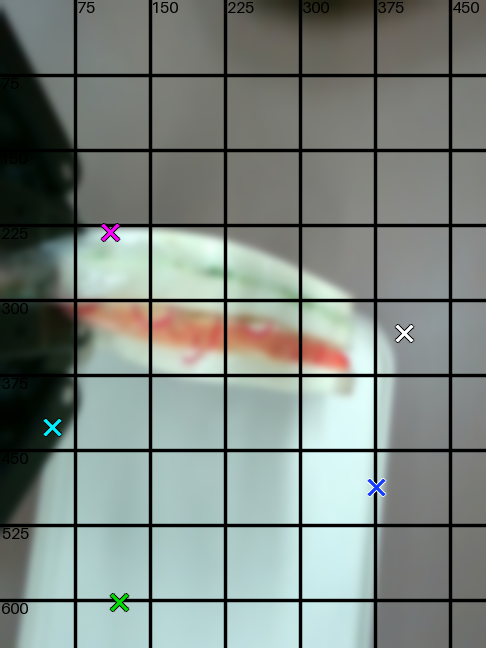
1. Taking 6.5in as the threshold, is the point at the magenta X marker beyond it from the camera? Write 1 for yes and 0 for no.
0
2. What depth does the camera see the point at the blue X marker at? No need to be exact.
10in.
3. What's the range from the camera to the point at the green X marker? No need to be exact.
12in.
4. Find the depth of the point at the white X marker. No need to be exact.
10in.
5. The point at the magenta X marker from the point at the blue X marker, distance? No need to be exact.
9in.
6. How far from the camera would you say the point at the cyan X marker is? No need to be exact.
4in.
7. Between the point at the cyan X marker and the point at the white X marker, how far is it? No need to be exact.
9in.
